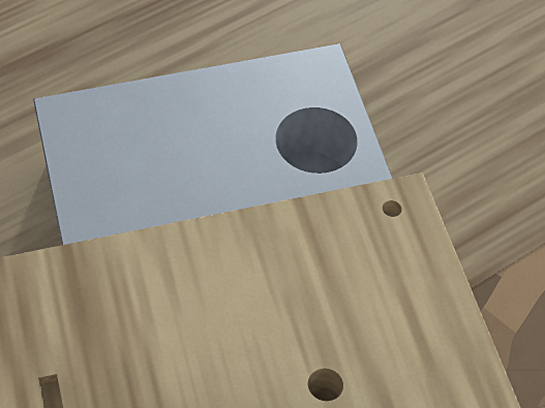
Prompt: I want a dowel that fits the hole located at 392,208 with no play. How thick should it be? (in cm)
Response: About 0.6cm.

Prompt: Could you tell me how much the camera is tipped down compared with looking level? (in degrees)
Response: About 57 degrees.

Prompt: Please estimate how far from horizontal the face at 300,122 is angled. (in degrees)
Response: About 90 degrees.

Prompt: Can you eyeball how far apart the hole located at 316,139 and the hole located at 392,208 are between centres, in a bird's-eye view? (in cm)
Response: About 5.0cm.

